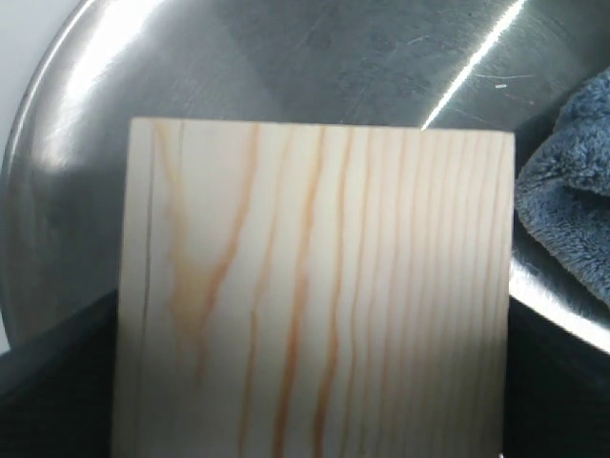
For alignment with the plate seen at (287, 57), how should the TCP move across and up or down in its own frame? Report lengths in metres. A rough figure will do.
left: 0.01; up: 0.06

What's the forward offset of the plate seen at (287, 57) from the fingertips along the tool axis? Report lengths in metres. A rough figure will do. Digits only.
0.09

